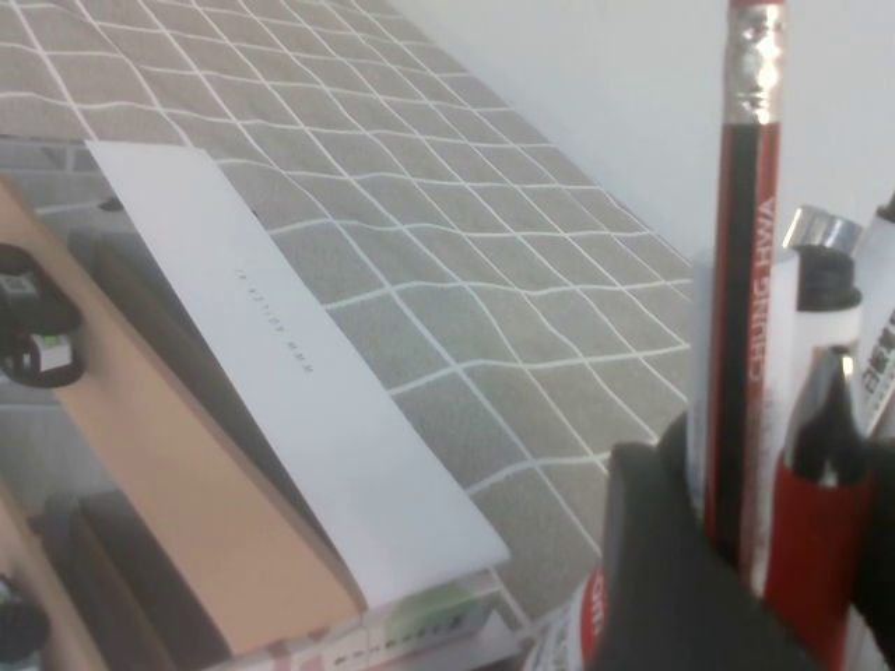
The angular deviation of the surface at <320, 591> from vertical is 89°.
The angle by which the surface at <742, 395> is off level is 66°.
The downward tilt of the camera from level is 31°.
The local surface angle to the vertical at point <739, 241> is 1°.
